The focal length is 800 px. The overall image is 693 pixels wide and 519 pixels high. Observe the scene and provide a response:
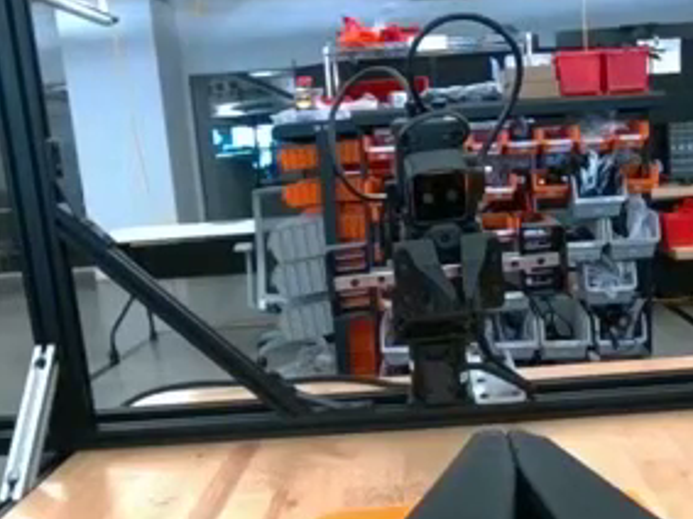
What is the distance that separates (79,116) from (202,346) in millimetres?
4638

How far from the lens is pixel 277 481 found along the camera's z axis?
0.651 metres

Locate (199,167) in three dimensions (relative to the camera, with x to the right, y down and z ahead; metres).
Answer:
(-0.888, -0.555, 5.092)

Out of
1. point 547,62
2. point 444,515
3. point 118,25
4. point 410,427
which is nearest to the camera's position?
point 444,515

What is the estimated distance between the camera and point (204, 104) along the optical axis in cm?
507.5

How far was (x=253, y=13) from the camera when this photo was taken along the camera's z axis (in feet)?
16.578

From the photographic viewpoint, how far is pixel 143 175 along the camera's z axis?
507.0 cm

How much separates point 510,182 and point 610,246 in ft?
1.126

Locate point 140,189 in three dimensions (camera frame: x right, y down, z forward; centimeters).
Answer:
(-124.1, -41.5, 507.7)

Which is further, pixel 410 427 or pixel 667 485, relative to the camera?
pixel 410 427

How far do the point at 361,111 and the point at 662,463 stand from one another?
6.695ft

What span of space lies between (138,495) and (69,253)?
246 mm

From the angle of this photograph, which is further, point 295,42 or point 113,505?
point 295,42

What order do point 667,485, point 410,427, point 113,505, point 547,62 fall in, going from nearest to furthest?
1. point 667,485
2. point 113,505
3. point 410,427
4. point 547,62

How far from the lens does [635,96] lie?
2.195m

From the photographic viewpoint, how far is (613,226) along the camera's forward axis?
2206 mm

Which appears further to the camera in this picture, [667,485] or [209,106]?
[209,106]

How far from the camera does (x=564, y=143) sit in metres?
2.219

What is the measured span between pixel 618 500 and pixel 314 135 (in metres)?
2.677

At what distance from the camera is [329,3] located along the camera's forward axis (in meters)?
5.021

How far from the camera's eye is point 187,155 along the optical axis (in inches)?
200.15

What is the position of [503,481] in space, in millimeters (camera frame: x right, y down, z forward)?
(17, 24, 84)

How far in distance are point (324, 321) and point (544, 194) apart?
0.894m
